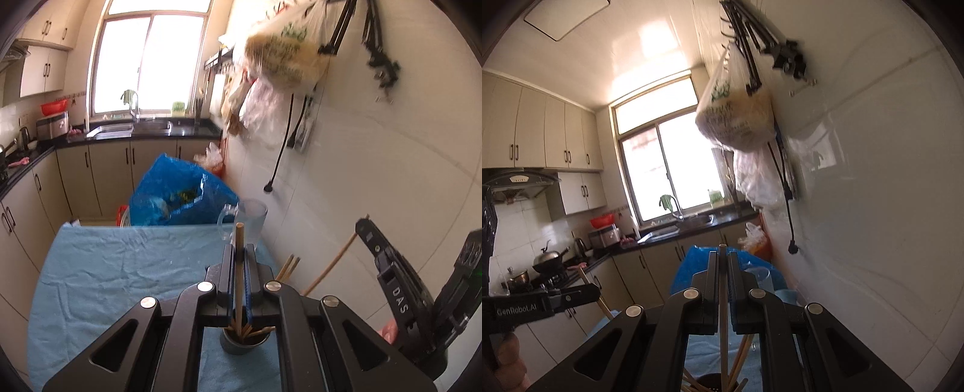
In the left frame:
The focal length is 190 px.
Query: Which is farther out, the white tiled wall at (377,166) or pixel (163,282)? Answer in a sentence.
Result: Seen from the camera, of the white tiled wall at (377,166) and pixel (163,282) the further one is pixel (163,282).
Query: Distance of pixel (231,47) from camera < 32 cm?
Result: no
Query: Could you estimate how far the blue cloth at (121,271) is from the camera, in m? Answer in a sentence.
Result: In this image, the depth of the blue cloth at (121,271) is roughly 0.377 m.
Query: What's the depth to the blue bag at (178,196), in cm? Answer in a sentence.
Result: The camera sees the blue bag at (178,196) at a depth of 81.4 cm.
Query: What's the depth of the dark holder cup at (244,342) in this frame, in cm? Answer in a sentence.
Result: The range from the camera to the dark holder cup at (244,342) is 24.5 cm.
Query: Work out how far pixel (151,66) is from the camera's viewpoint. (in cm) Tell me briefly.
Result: In camera coordinates, pixel (151,66) has a depth of 132.3 cm.
